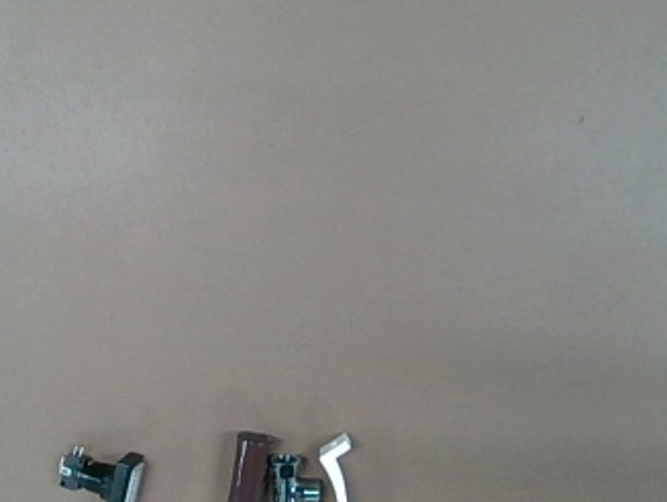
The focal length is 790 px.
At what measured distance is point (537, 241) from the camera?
0.64 metres

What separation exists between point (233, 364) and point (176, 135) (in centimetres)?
18.5

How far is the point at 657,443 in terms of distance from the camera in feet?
2.15

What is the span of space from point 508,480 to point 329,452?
0.15 m

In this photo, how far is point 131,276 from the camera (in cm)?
61.6

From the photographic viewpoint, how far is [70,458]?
60.7 cm

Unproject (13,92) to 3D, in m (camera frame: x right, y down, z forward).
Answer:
(-0.251, -0.124, 0.603)

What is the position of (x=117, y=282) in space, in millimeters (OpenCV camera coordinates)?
(-173, 25, 615)

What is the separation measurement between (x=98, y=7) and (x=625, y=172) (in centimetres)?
42.5

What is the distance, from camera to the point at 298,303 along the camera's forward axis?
24.73 inches

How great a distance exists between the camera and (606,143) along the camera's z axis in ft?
2.11

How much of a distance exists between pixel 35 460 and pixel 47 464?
1.1 cm

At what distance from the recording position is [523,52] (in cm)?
63.6

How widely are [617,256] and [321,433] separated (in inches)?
10.64

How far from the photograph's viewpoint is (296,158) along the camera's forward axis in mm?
624

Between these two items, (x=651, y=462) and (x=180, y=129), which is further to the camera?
(x=651, y=462)

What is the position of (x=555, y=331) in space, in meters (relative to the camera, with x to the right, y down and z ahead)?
(0.173, 0.065, 0.646)

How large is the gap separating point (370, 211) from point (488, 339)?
5.46 inches

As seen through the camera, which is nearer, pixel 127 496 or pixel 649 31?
pixel 127 496

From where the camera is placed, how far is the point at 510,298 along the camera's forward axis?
642mm

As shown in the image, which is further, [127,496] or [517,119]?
[517,119]
